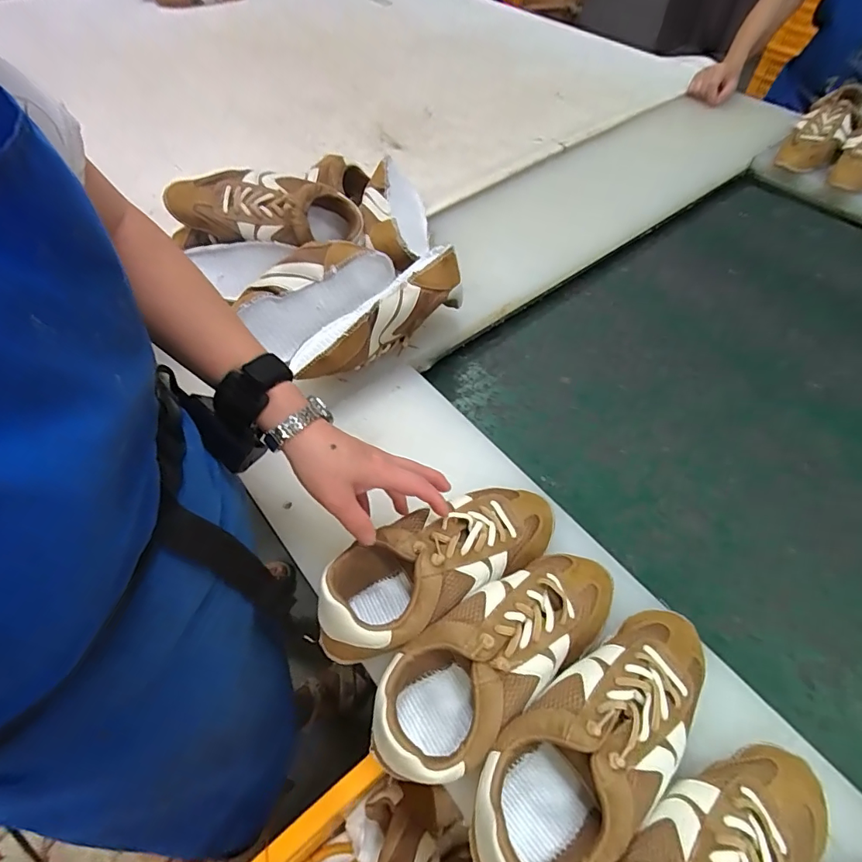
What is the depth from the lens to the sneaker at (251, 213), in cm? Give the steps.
Edge pixels: (163, 204), (359, 210)
Actual size across the line of sight ~ 25.5 cm
Size in the image = sqrt((359 - 163)**2 + (210 - 204)**2) = 196 px
Focal length ~ 480 px
Distance from the camera = focal length * actual size / size in the image = 480 * 25.5 / 196 = 62.4 cm
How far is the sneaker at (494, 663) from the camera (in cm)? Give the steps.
Edge pixels: (589, 559), (388, 773)
Actual size across the line of sight ~ 23.5 cm
Size in the image = sqrt((589 - 388)**2 + (773 - 559)**2) = 294 px
Distance from the camera = focal length * actual size / size in the image = 480 * 23.5 / 294 = 38.4 cm
